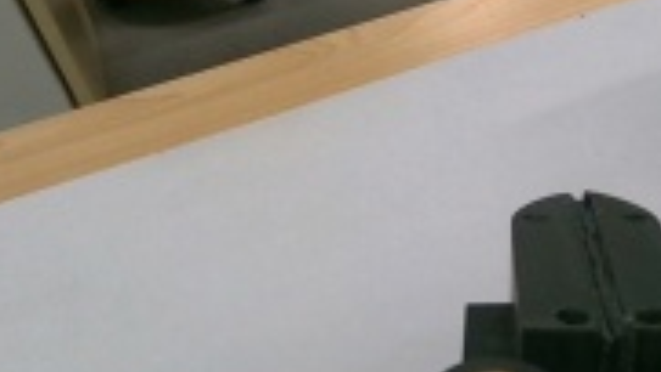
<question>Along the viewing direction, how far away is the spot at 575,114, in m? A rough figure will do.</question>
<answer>0.31 metres</answer>
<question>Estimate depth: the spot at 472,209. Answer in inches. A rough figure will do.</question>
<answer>11 inches</answer>
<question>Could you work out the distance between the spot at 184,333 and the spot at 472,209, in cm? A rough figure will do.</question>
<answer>10 centimetres</answer>
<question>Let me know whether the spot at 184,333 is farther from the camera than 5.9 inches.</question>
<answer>Yes</answer>
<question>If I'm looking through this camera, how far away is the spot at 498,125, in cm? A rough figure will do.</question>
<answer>31 centimetres</answer>
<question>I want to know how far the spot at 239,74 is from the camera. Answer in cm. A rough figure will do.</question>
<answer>43 centimetres</answer>
